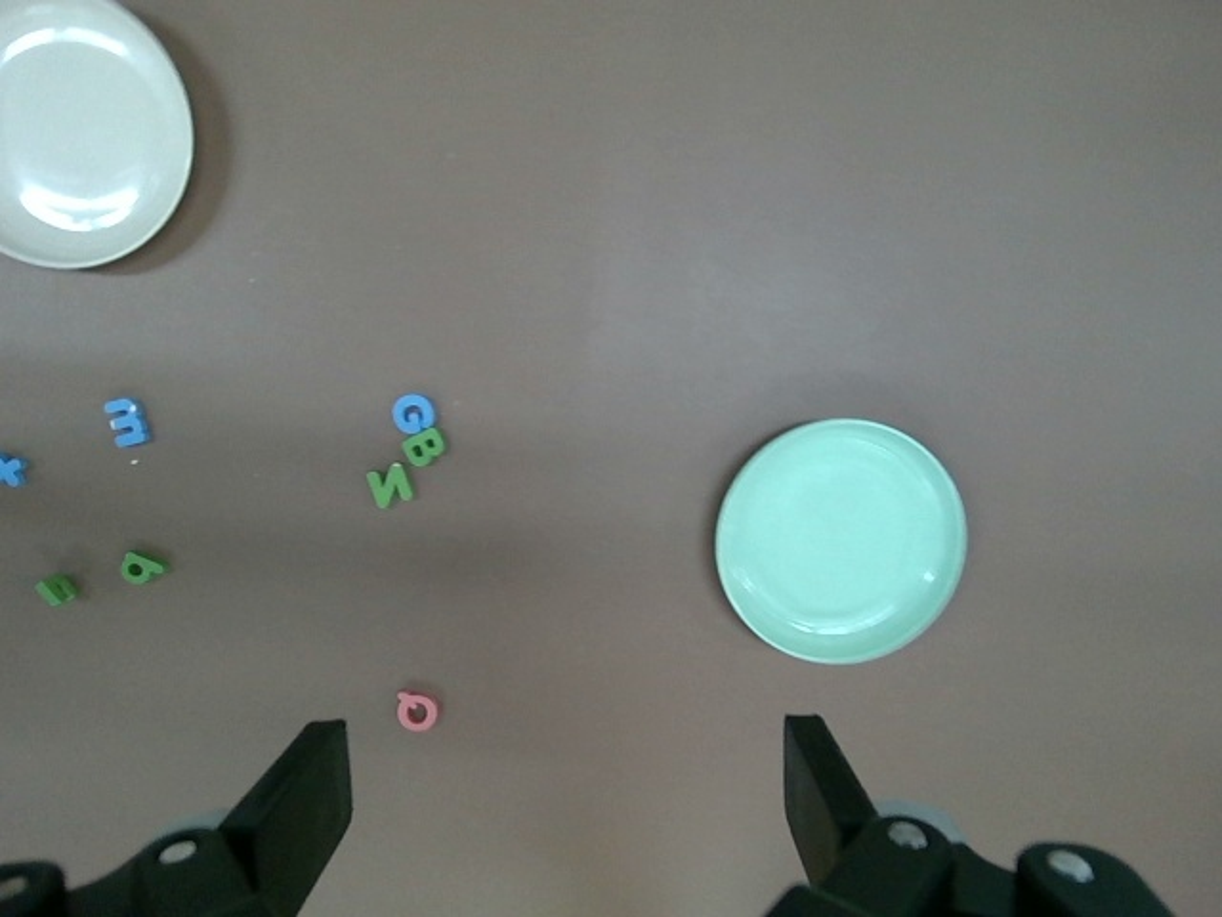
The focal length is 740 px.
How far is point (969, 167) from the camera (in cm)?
57.1
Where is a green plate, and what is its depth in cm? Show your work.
Position in the image: (841, 543)
Opposite edges: (751, 629), (928, 452)
Size in the image = sqrt((928 - 751)**2 + (629 - 452)**2) = 250 px
Physical size ~ 19.8 cm
Distance = focal length * physical size / size in the image = 740 * 19.8 / 250 = 58.6 cm
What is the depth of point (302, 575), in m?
0.609
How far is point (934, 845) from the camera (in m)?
0.101
